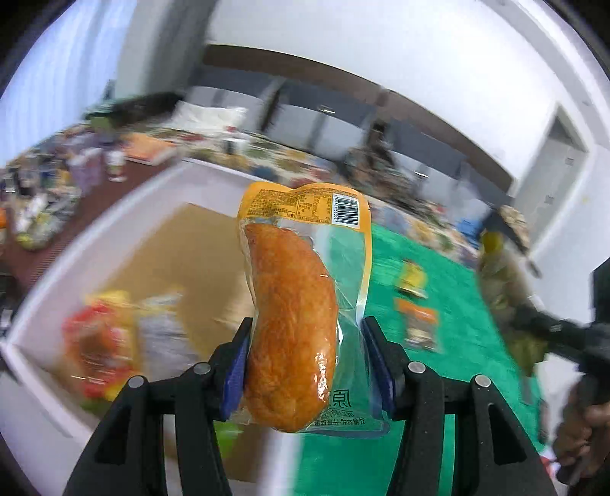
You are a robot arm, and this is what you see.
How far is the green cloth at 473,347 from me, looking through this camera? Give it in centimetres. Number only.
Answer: 45
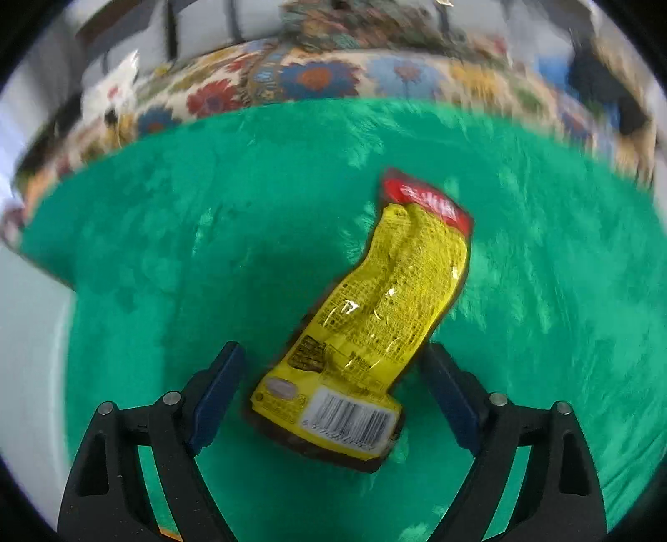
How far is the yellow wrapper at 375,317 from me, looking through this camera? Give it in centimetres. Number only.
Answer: 11
